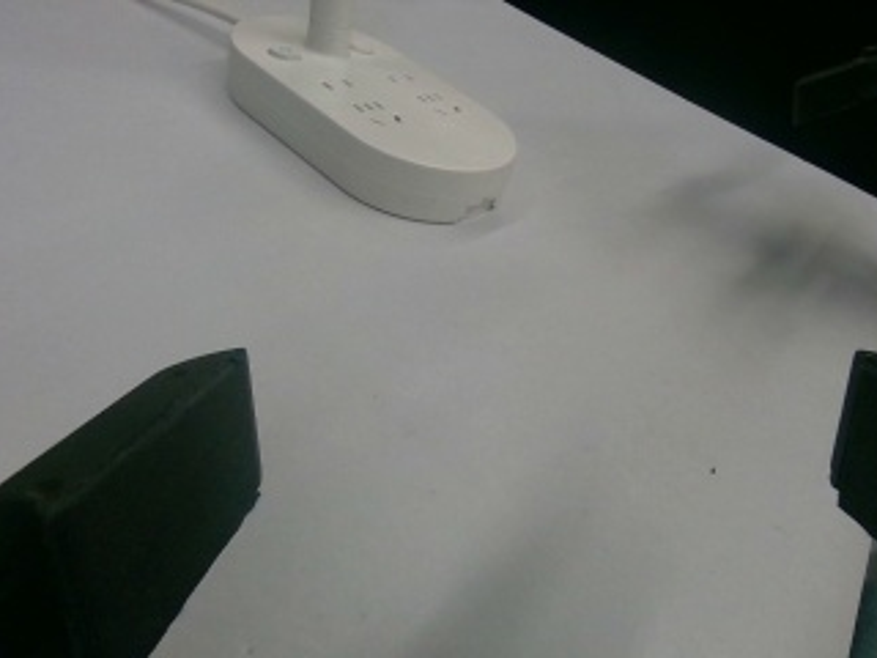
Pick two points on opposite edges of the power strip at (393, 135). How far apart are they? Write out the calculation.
Actual size: about 16.5 cm
Opposite edges: (232, 34), (497, 200)
Size in the image = sqrt((497 - 232)^2 + (200 - 34)^2) = 313 px
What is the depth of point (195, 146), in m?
0.278
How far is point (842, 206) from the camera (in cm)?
48.5
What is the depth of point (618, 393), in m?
0.241
